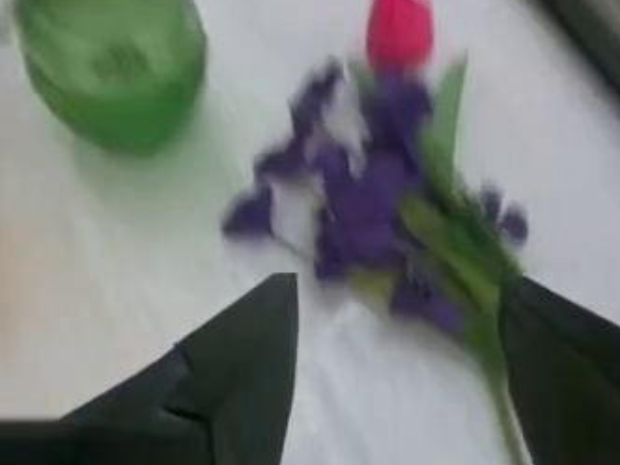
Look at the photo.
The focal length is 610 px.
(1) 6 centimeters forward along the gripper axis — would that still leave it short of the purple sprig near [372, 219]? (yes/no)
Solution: Yes.
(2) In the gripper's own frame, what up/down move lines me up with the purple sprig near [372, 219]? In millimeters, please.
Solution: down 48
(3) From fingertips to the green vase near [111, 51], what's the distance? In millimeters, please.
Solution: 159
